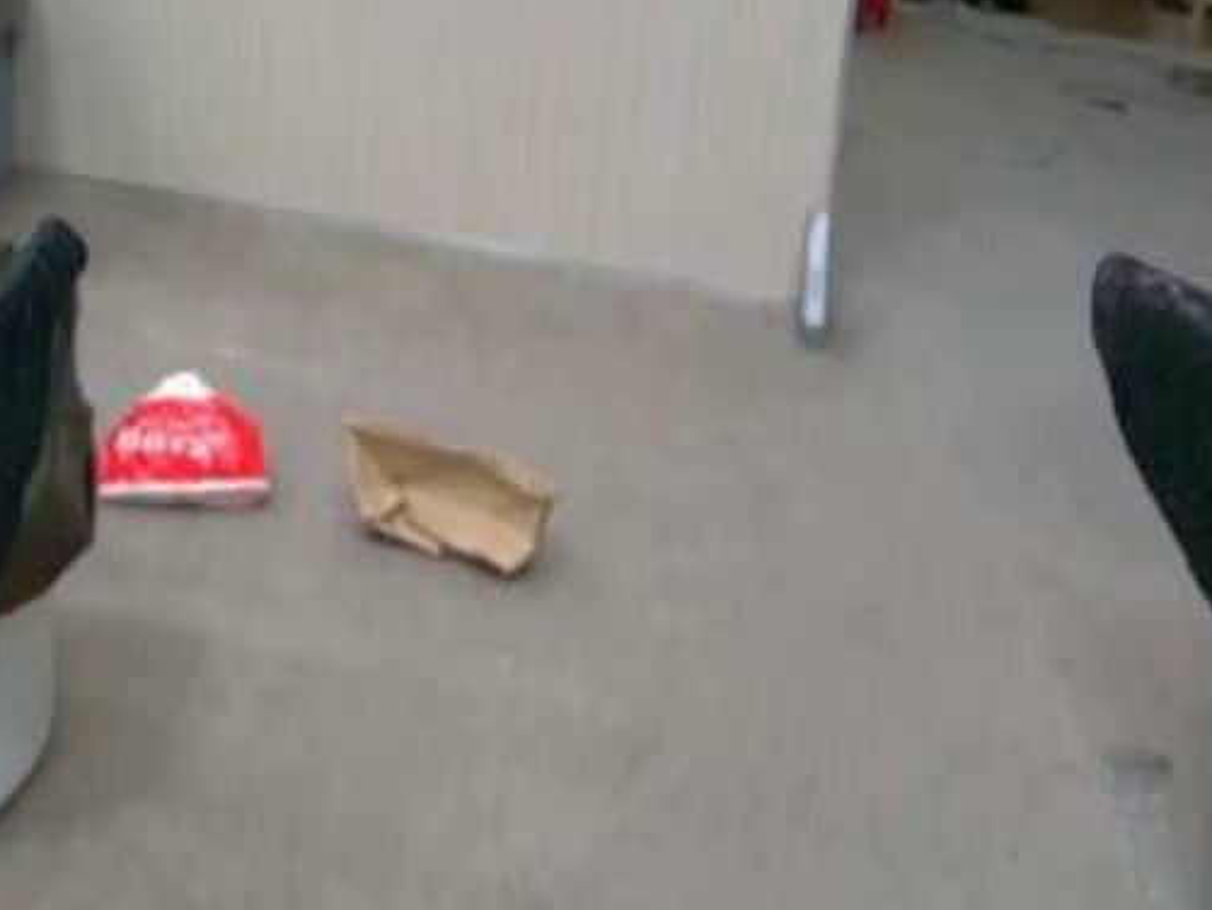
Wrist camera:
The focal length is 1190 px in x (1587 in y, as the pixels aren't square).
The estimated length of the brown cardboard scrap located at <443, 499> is 18 centimeters.
